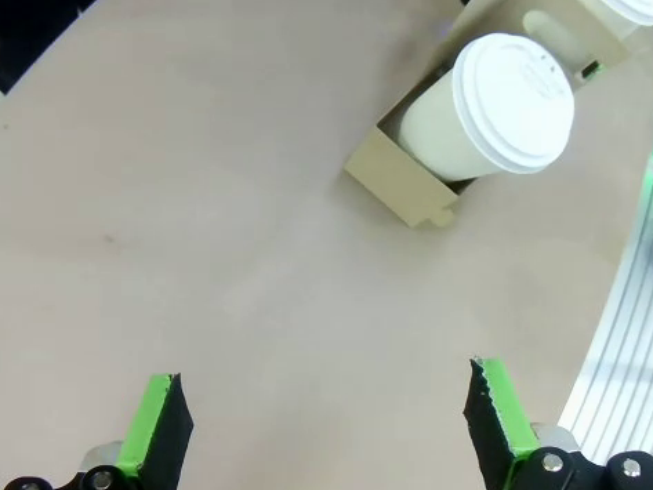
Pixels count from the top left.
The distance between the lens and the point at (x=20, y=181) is 37.2 centimeters.
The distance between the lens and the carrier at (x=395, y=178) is 39.4 centimeters.
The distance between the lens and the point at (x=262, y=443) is 37.1 centimeters.
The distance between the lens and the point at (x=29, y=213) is 36.9 centimeters.
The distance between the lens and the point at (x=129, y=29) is 42.5 centimeters.
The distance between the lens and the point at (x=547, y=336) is 44.7 centimeters.
